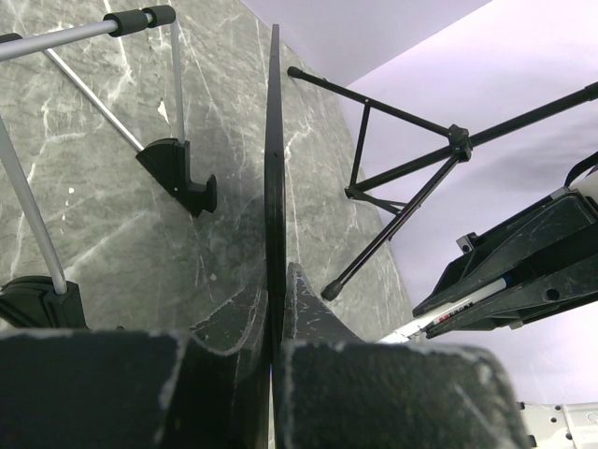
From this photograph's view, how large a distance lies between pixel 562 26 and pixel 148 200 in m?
0.867

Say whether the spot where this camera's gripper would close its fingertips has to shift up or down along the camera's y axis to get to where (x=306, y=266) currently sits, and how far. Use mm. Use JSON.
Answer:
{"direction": "down", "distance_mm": 32}

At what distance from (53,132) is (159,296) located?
0.427 feet

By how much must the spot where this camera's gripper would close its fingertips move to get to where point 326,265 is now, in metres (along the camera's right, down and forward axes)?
(0.046, 0.036, 0.363)

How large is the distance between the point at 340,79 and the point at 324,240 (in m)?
0.556

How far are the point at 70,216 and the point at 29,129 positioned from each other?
0.195ft

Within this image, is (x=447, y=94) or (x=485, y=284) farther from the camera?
(x=447, y=94)

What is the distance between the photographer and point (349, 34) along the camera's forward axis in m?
0.797

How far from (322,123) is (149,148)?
50.5cm

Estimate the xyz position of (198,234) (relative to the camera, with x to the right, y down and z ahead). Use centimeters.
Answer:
(-8.6, 0.6, 31.9)

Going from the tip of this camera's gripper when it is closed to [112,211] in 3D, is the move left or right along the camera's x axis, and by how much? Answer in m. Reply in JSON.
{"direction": "left", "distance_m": 0.123}

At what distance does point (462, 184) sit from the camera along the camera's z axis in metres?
0.802

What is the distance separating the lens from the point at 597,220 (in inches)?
8.79

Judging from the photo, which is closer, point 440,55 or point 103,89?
point 103,89

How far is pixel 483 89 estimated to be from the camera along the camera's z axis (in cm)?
78.7

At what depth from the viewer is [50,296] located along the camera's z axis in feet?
0.548

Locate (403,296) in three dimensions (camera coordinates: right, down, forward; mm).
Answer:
(223, 148, 773)

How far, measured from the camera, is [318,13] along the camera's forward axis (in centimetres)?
73.0

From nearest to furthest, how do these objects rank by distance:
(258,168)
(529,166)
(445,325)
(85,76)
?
1. (445,325)
2. (85,76)
3. (258,168)
4. (529,166)

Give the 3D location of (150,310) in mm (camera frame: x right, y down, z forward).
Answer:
(-101, 57, 251)

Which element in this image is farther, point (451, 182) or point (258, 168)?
point (451, 182)

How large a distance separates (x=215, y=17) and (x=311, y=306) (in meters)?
0.525

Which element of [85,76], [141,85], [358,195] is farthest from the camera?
[358,195]

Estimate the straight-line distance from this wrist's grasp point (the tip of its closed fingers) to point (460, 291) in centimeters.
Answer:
14.7

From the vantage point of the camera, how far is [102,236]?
0.789ft

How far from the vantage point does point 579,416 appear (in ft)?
1.464

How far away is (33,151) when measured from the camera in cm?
22.2
